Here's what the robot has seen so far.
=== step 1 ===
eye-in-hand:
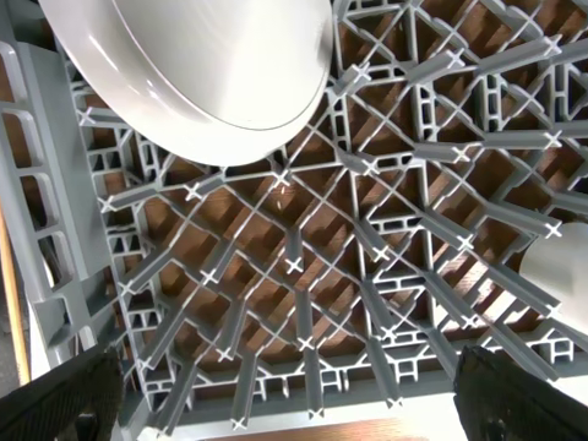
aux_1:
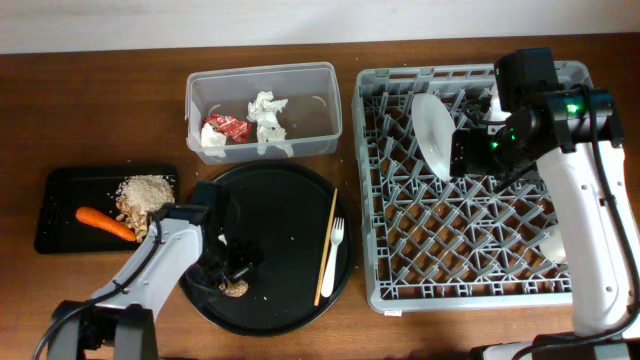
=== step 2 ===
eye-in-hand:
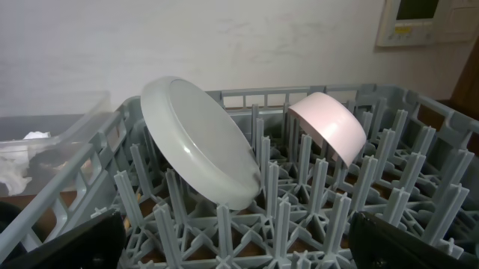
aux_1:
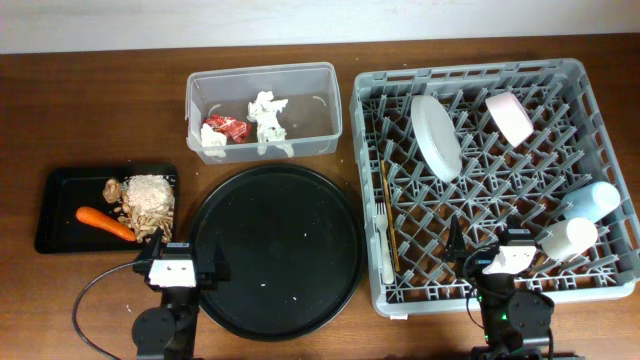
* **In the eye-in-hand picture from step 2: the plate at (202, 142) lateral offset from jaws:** left 3.5cm
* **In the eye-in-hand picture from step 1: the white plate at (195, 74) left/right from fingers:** left 4.3cm
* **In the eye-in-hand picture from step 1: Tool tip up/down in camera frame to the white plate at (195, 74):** up
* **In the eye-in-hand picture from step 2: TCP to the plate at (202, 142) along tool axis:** 14.1cm
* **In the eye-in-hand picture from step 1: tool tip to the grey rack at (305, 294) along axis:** 20.1cm
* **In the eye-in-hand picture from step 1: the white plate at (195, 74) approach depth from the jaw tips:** 11.6cm
